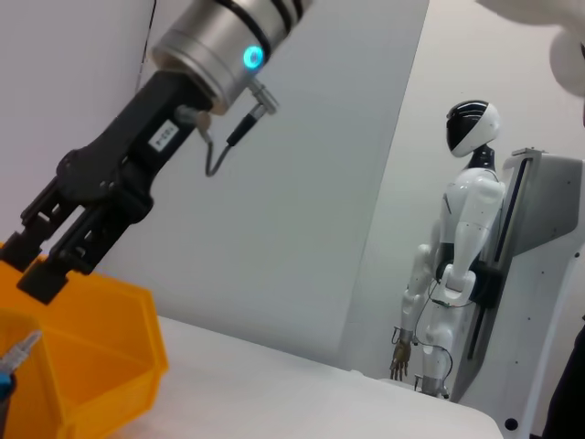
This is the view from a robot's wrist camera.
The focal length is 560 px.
**Question:** Find the depth of the spot at pixel (541, 367).
**Answer:** Approx. 6.2 feet

**Question:** Which is the closer of the two, the spot at pixel (571, 314) or the spot at pixel (557, 234)?
**Answer:** The spot at pixel (557, 234)

**Question:** How far from the camera would you say the spot at pixel (208, 177) is?
**Answer:** Approx. 2.8 feet

**Question:** Find the distance between the spot at pixel (331, 249) and the camera.
**Answer:** Approx. 2.7 feet

**Question:** Compute the depth of the spot at pixel (85, 426) in camera coordinates.
**Answer:** Approx. 1.3 feet

**Question:** I need to know: is the spot at pixel (580, 185) over 5 feet from the camera? (yes/no)
**Answer:** Yes

